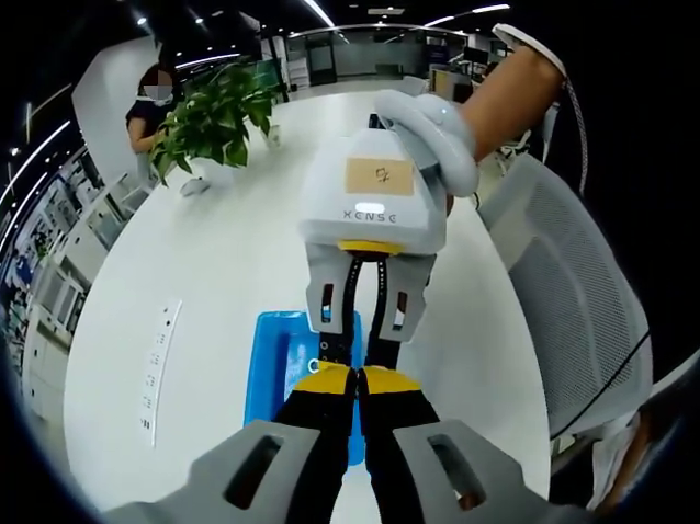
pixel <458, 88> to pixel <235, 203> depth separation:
112.3 in
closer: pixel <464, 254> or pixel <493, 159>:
pixel <464, 254>
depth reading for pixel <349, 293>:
6.0 in
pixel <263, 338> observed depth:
9.9 in
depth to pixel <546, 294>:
10.5 in
